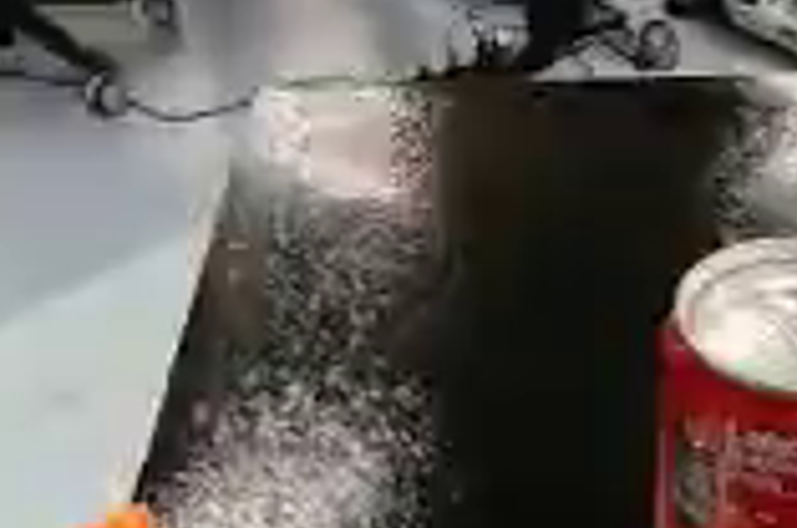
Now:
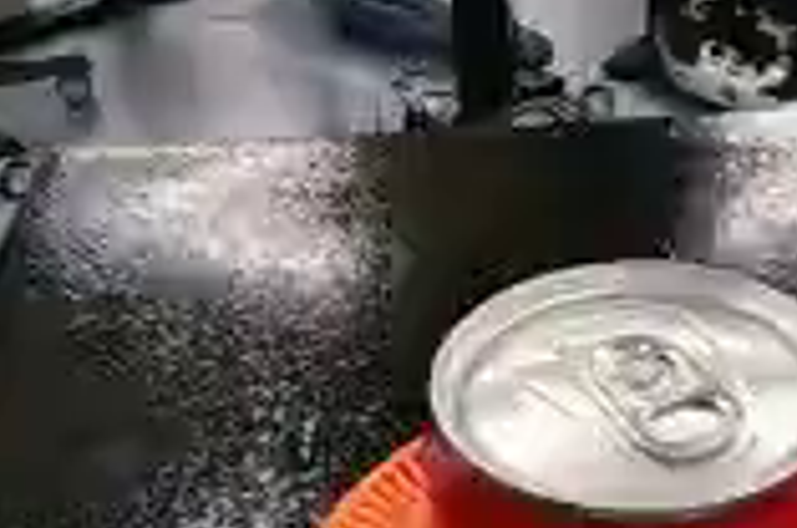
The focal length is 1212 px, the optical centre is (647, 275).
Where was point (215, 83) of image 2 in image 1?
[293, 10]
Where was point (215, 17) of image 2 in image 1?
out of view
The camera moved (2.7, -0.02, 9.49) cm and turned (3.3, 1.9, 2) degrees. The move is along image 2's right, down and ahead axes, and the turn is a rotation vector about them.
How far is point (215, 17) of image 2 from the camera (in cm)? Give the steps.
In image 1: out of view, so can't triangulate
Estimated depth: about 278.8 cm
